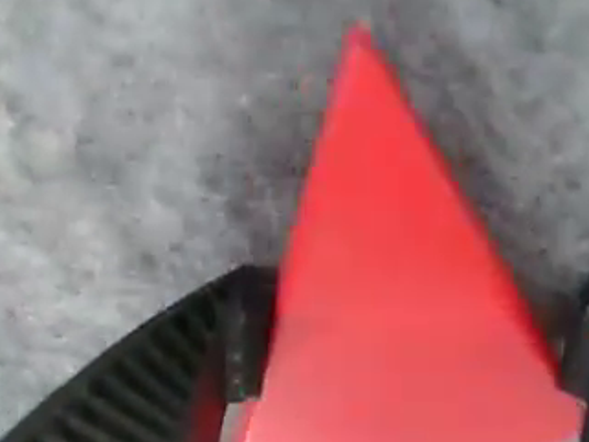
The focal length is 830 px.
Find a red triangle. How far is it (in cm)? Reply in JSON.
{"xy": [411, 382], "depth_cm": 11.2}
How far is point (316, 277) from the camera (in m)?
0.10
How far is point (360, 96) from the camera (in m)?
0.09
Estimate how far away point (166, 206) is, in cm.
10.5
